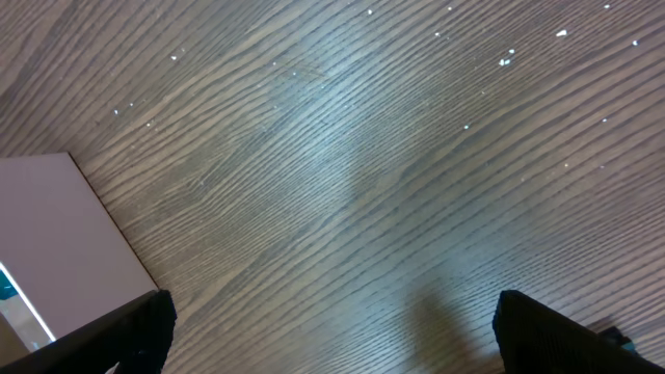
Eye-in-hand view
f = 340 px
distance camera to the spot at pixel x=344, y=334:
31 centimetres
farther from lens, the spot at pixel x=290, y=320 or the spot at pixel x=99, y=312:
The spot at pixel x=290, y=320
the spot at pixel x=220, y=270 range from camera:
32 centimetres
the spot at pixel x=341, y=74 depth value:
27 centimetres
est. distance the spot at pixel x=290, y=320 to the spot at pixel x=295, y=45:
25 centimetres
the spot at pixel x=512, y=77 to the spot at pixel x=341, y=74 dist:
13 centimetres
